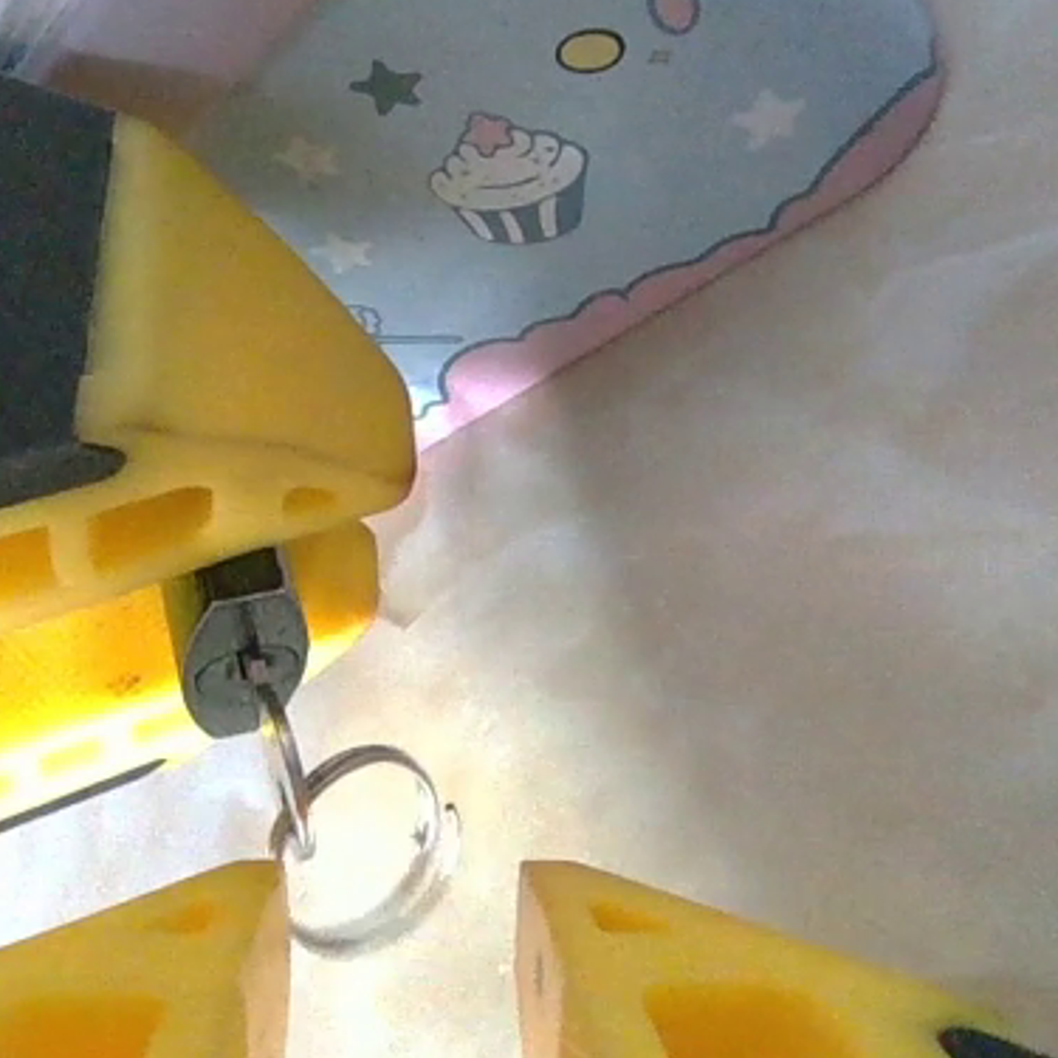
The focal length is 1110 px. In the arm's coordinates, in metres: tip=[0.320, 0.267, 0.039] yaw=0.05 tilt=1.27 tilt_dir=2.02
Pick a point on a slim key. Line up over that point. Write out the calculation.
Slim key: at (275, 729)
Spot straight below the gripper: (635, 969)
Offset right in the image ~ -0.019 m
Offset up in the image ~ 0.024 m
Image right, in the arm's axes = (cos(yaw), sin(yaw)) = (cos(0.05), sin(0.05)) = (0.999, 0.050)
Image up, in the arm's axes = (-sin(yaw), cos(yaw)) = (-0.050, 0.999)
Move = offset right * image right + offset up * image up = -0.019 * (0.999, 0.050) + 0.024 * (-0.050, 0.999) = (-0.020, 0.023) m
New position = tip + move = (0.320, 0.267) + (-0.020, 0.023) = (0.300, 0.290) m
Distance to move = sqrt((-0.020)**2 + 0.023**2) = 0.030 m
Lined up before moving (within 0.02 m)? 0.030 >= 0.02, so no
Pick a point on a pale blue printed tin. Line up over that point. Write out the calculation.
Pale blue printed tin: at (627, 94)
Spot straight below the gripper: (635, 969)
Offset right in the image ~ 0.040 m
Offset up in the image ~ 0.069 m
Image right, in the arm's axes = (cos(yaw), sin(yaw)) = (cos(0.05), sin(0.05)) = (0.999, 0.050)
Image up, in the arm's axes = (-sin(yaw), cos(yaw)) = (-0.050, 0.999)
Move = offset right * image right + offset up * image up = 0.040 * (0.999, 0.050) + 0.069 * (-0.050, 0.999) = (0.037, 0.071) m
New position = tip + move = (0.320, 0.267) + (0.037, 0.071) = (0.357, 0.338) m
Distance to move = sqrt(0.037**2 + 0.071**2) = 0.080 m
Lined up before moving (within 0.02 m)? 0.080 >= 0.02, so no
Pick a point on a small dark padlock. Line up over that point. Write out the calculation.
Small dark padlock: at (244, 653)
Spot straight below the gripper: (635, 969)
Offset right in the image ~ -0.012 m
Offset up in the image ~ 0.028 m
Image right, in the arm's axes = (cos(yaw), sin(yaw)) = (cos(0.05), sin(0.05)) = (0.999, 0.050)
Image up, in the arm's axes = (-sin(yaw), cos(yaw)) = (-0.050, 0.999)
Move = offset right * image right + offset up * image up = -0.012 * (0.999, 0.050) + 0.028 * (-0.050, 0.999) = (-0.013, 0.027) m
New position = tip + move = (0.320, 0.267) + (-0.013, 0.027) = (0.307, 0.294) m
Distance to move = sqrt((-0.013)**2 + 0.027**2) = 0.030 m
Lined up before moving (within 0.02 m)? 0.030 >= 0.02, so no
